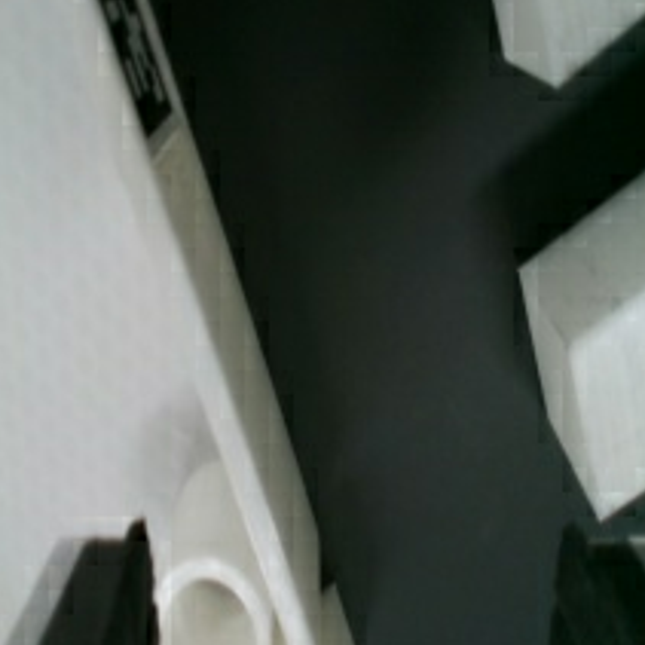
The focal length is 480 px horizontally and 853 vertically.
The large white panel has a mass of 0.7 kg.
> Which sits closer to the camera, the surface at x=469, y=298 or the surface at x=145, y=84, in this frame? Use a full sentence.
Of the two, the surface at x=469, y=298 and the surface at x=145, y=84, the one nearest the camera is the surface at x=145, y=84.
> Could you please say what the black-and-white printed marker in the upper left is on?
It is on the edge of the large white panel.
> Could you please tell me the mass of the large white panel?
The large white panel has a mass of 0.7 kg.
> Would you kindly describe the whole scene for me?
A large white panel with a raised rim fills the left side, with a hollow round white fitting near its lower end. Pale, angular blocky pieces are partly visible on the right, and the surface between them is dark. Two dark gripper fingers show at the bottom corners.
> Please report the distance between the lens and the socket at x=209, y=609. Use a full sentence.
Looking through the camera, the socket at x=209, y=609 is about 0.143 m away.
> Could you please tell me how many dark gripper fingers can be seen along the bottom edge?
Two gripper fingers
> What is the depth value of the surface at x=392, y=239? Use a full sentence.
From the viewpoint of this photo, the surface at x=392, y=239 is 0.137 m away.
